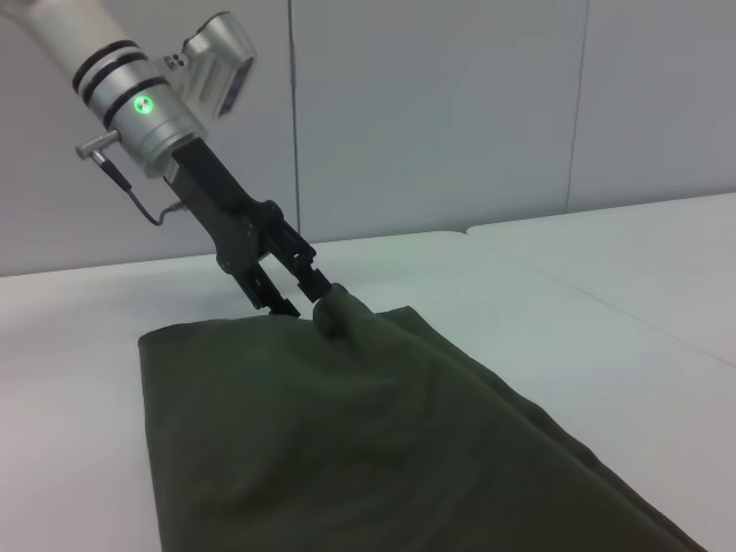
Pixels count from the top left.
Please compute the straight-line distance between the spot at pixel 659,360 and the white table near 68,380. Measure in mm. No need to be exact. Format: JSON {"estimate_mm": 439}
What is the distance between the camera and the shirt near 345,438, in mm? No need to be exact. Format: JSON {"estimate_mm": 416}
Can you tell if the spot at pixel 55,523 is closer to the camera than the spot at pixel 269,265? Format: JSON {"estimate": true}
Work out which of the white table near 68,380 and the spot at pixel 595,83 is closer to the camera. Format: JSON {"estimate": "white table near 68,380"}
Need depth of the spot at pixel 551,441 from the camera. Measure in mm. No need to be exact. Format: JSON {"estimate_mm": 416}
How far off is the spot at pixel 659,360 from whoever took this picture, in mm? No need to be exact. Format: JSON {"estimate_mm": 534}
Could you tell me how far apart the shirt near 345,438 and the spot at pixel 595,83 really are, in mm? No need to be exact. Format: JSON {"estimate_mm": 689}
